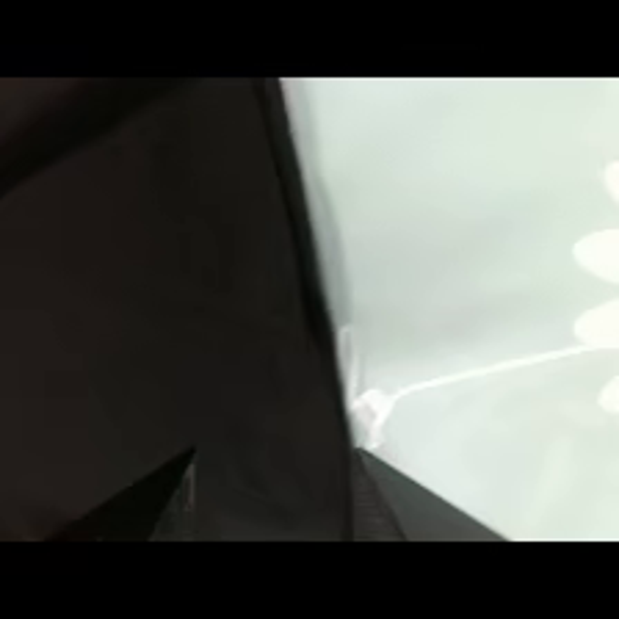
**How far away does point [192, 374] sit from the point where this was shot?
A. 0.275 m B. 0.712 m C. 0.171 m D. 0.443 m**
A.

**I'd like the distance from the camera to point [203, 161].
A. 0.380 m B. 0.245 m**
B.

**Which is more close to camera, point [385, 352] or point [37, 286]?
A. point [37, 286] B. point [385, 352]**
B.

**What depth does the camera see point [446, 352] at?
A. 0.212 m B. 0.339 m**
A.

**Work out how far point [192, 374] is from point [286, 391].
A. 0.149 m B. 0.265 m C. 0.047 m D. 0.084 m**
C.

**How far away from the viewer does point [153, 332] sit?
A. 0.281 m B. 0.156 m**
A.

